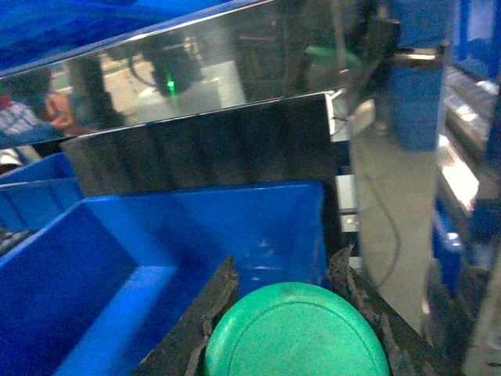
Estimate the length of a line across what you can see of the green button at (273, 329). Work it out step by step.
Real size: about 3.5 cm
Edge pixels: (214, 329), (372, 329)
Size in the image = 372 - 214 = 158 px
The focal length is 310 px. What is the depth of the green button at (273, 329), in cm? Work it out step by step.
Depth = focal length * real size / size in the image = 310 * 3.5 / 158 = 6.9 cm
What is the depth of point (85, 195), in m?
0.601
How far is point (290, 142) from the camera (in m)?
0.431
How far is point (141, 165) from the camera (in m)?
0.528
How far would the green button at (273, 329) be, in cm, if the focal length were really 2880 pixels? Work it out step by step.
Depth = focal length * real size / size in the image = 2880 * 3.5 / 158 = 63.8 cm
